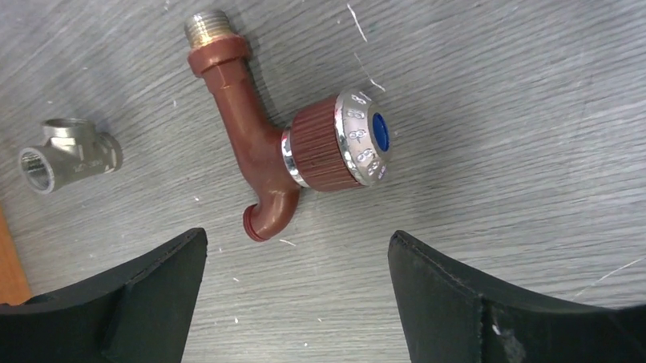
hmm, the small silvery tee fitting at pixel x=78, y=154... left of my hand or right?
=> left
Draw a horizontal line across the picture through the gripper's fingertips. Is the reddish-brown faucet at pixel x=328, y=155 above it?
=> Yep
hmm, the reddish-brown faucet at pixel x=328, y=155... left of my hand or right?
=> right
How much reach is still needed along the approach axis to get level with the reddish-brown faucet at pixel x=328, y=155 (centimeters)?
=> 1.1
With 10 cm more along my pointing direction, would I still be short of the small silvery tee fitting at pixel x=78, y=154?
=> Nope
